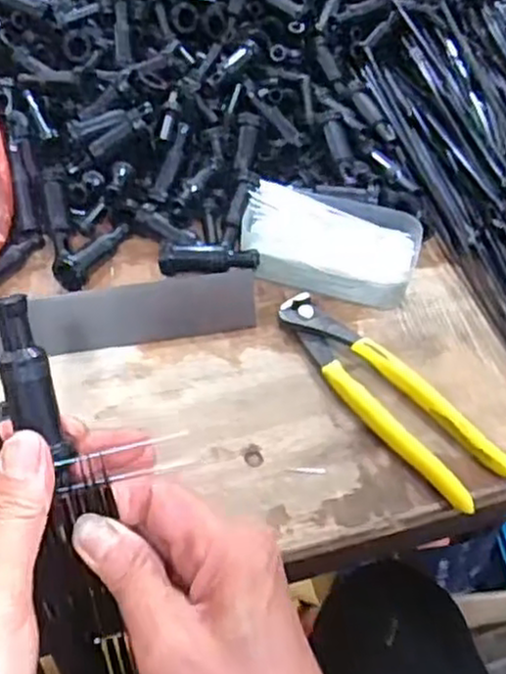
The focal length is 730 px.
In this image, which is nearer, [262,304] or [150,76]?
[262,304]

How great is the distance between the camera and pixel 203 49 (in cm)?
61.7

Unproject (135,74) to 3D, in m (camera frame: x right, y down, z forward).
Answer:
(-0.091, -0.203, 0.557)

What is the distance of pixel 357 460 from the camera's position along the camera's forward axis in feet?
1.394

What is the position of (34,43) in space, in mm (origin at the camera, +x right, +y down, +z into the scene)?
(-182, -245, 596)

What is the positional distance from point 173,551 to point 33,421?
7.1cm

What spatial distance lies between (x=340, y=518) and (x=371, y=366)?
0.104 metres

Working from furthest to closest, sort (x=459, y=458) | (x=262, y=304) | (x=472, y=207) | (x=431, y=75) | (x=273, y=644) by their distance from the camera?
(x=431, y=75)
(x=472, y=207)
(x=262, y=304)
(x=459, y=458)
(x=273, y=644)

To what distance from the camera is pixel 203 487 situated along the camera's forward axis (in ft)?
1.316

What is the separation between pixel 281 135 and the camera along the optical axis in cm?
57.1

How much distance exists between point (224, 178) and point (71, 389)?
21.1cm

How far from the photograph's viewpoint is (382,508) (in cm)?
40.6

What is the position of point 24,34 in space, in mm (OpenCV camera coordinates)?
(-189, -250, 592)

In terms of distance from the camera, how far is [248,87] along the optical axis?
595mm

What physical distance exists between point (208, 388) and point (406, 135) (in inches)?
11.52

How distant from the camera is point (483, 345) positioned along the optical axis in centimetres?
49.5

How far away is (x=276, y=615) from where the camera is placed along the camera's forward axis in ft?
0.851

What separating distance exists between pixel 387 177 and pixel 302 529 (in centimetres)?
28.7

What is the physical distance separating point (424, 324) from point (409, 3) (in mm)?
349

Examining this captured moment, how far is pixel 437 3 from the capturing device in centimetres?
67.4

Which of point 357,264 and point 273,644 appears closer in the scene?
point 273,644

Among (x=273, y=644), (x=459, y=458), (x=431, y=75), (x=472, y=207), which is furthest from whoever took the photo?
(x=431, y=75)

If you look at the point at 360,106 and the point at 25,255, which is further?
the point at 360,106
